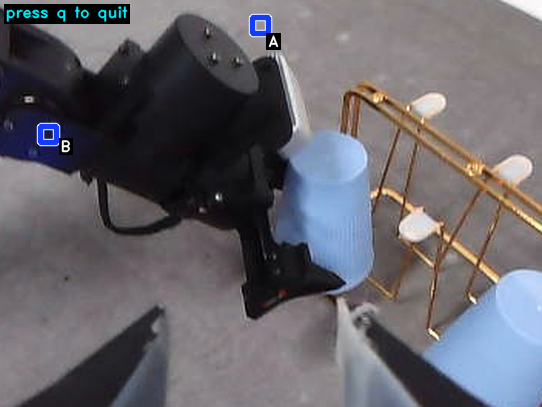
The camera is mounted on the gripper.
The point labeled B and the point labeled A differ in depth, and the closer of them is the point labeled B.
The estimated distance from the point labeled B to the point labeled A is 19.1 inches.
